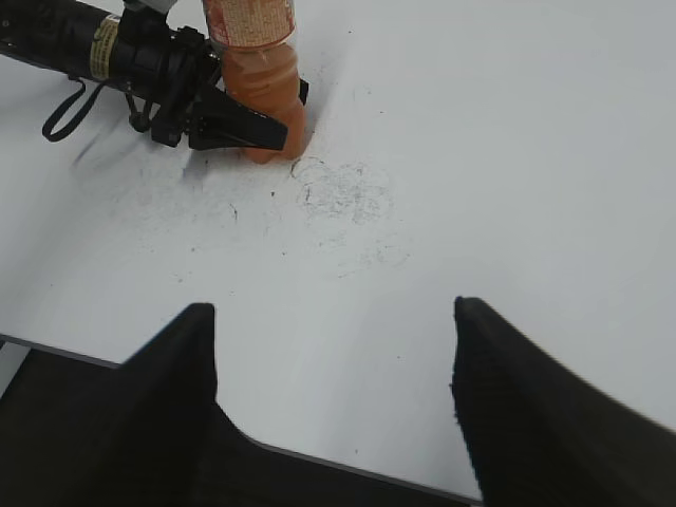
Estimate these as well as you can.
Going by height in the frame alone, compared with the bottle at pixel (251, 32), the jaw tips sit lower.
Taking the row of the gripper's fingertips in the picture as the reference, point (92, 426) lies below it.
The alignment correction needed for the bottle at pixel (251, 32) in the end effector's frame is 0.05 m left and 0.05 m up.
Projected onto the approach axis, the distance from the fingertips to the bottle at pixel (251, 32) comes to 0.25 m.
